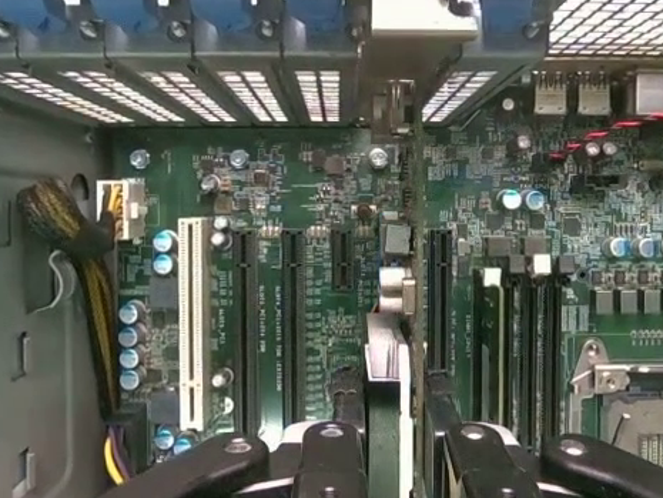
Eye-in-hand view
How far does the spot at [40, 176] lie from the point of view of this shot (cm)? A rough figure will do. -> The depth is 19 centimeters.
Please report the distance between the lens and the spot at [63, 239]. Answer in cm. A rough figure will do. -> 17 centimeters or so.
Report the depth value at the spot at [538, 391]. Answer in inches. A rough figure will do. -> The camera is 9 inches from the spot at [538, 391].
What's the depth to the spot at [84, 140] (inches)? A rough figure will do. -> Close to 9 inches.
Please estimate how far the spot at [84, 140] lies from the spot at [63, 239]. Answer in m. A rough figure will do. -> Close to 0.07 meters.
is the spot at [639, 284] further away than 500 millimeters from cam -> no
